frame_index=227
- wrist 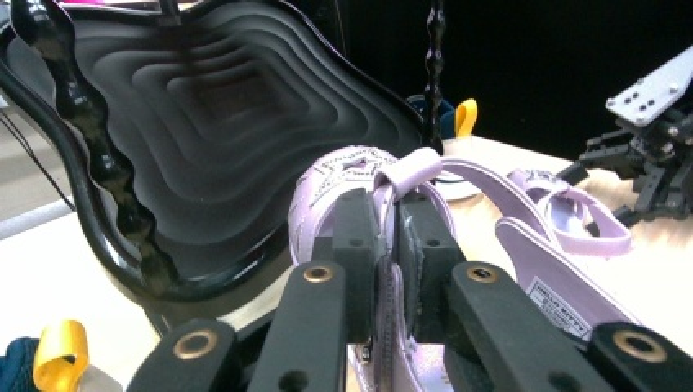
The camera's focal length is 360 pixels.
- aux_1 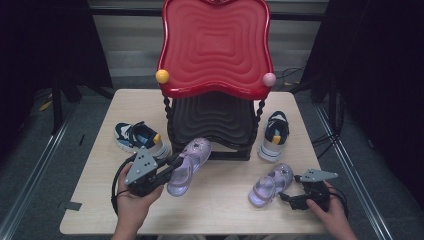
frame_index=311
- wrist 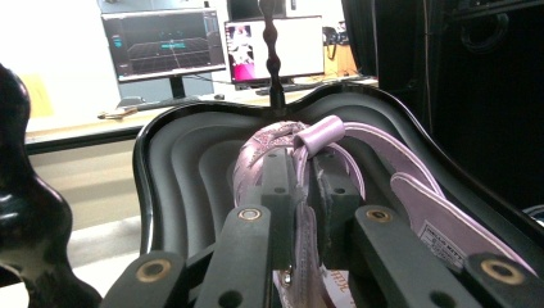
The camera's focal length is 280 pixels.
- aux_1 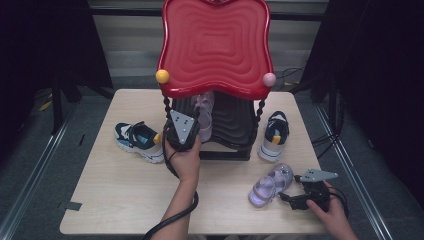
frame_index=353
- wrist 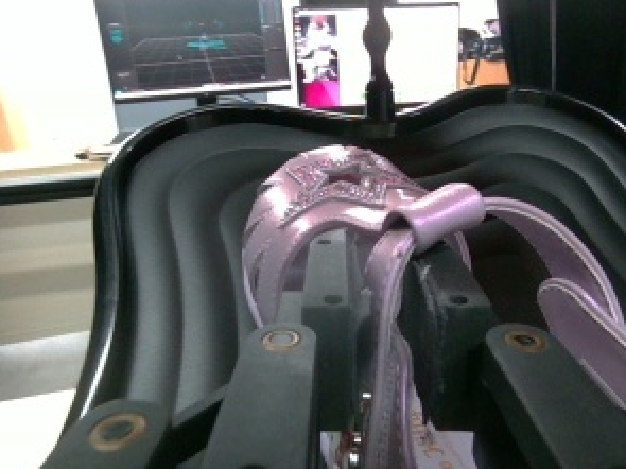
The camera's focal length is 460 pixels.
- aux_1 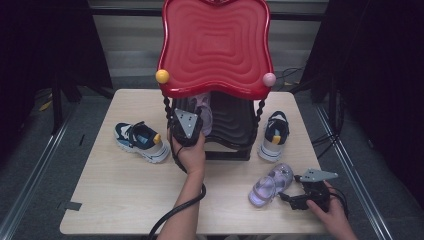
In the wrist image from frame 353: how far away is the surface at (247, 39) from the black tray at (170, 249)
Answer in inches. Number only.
58.7
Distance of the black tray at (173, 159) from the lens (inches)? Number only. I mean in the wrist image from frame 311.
9.8
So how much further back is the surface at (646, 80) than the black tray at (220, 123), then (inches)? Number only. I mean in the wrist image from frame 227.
2.3
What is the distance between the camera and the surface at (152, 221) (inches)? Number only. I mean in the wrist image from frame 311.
7.8
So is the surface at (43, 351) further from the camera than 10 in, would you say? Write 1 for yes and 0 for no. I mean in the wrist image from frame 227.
0
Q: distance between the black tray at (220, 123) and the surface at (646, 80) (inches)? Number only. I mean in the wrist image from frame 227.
15.6
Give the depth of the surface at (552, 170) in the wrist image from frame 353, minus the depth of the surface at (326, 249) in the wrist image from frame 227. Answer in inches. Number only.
5.9
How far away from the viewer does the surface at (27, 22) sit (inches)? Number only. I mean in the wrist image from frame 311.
95.5
